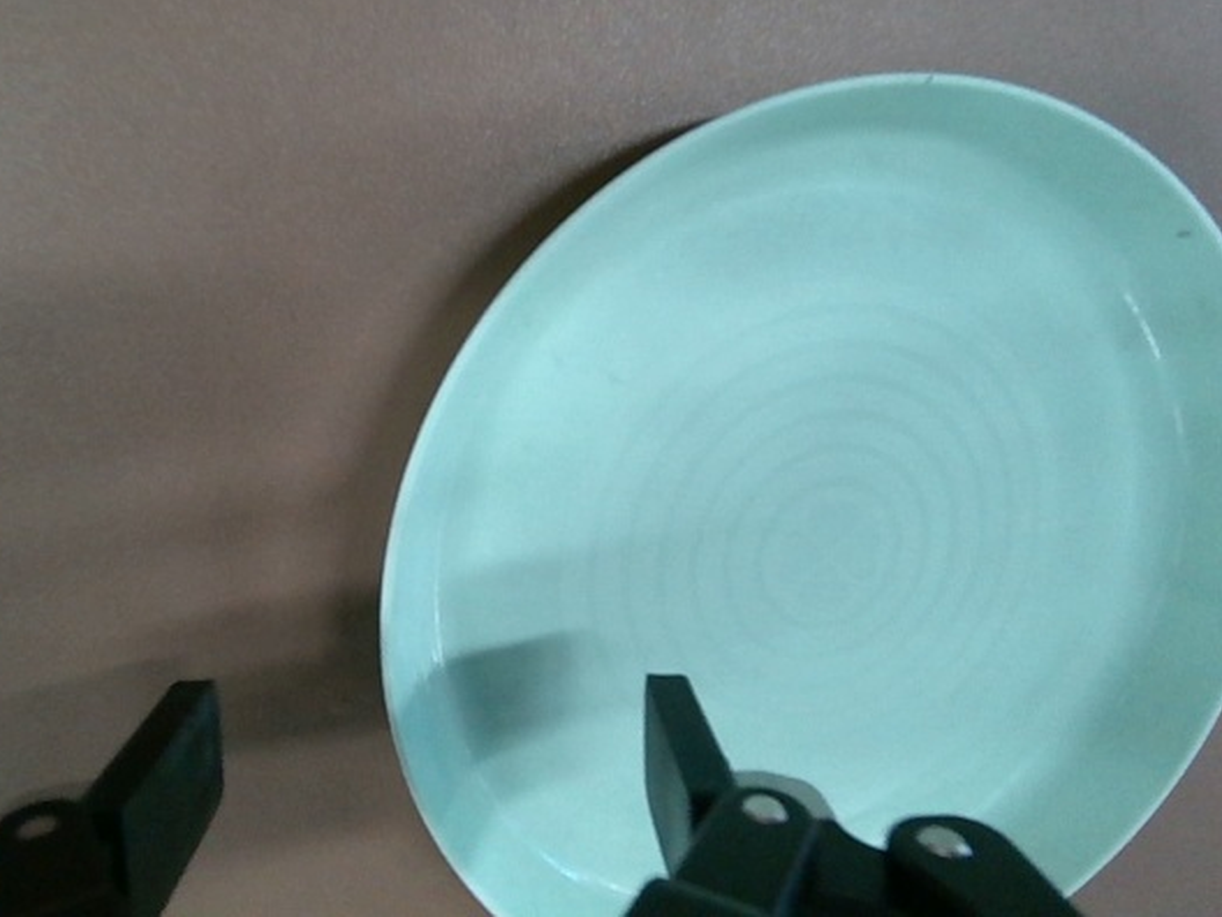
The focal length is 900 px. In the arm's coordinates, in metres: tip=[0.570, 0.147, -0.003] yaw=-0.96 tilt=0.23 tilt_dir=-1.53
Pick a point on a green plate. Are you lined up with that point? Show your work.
Green plate: at (836, 429)
Spot straight below the gripper: (434, 710)
Gap right in the image ≈ 0.082 m
Gap up in the image ≈ 0.045 m
Image right, in the arm's axes = (cos(yaw), sin(yaw)) = (cos(-0.96), sin(-0.96)) = (0.574, -0.819)
Image up, in the arm's axes = (-sin(yaw), cos(yaw)) = (0.819, 0.574)
Move = gap right · image right + gap up · image up = 0.082 · (0.574, -0.819) + 0.045 · (0.819, 0.574) = (0.084, -0.041) m
Goal = tip + move = (0.570, 0.147) + (0.084, -0.041) = (0.654, 0.106) m
Length of the move = √(0.084² + (-0.041)²) = 0.093 m
Lined up (within 0.02 m)? 0.093 ≥ 0.02, so no
